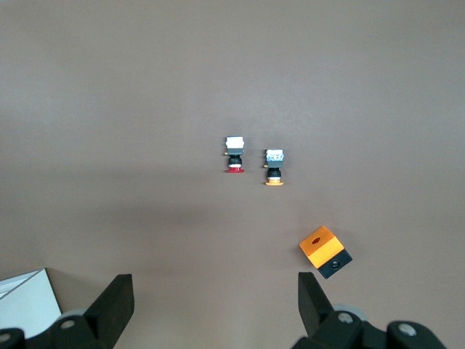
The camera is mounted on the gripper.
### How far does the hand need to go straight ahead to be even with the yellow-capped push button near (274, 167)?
Moving straight along its axis, the tool tip reaches the level of the yellow-capped push button near (274, 167) after 17.1 inches.

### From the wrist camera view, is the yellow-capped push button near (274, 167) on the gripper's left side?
No

